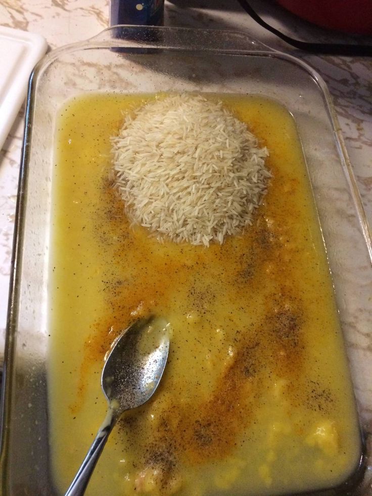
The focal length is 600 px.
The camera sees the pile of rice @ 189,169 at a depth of 46.1 cm.
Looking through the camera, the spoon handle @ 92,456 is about 35.0 cm away.
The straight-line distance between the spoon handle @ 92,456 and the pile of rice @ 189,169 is 22.0 cm.
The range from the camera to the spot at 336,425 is 40.6 cm.
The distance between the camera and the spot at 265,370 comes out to 41.8 cm.
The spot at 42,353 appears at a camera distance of 40.1 cm.
